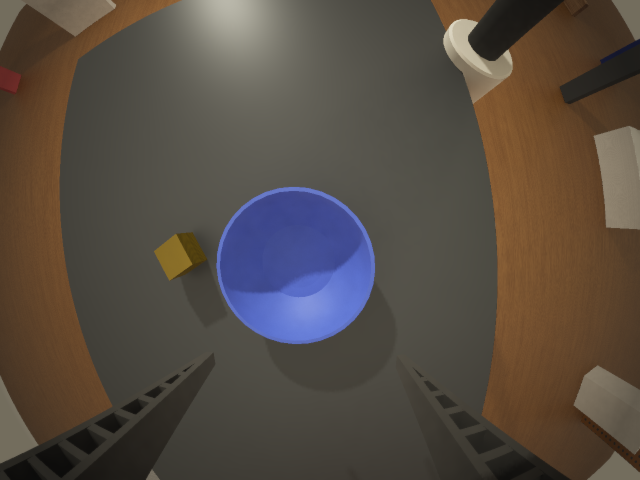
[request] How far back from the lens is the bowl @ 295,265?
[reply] 9.0 inches.
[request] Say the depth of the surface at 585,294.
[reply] 33.8 inches, roughly.
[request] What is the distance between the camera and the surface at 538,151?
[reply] Depth: 32.2 inches.
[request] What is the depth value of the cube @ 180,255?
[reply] The depth is 8.0 inches.
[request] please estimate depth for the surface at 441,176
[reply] It's about 8.9 inches away.
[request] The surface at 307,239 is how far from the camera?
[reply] About 8.9 inches from the camera.
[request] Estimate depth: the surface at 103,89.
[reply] Approximately 8.7 inches.
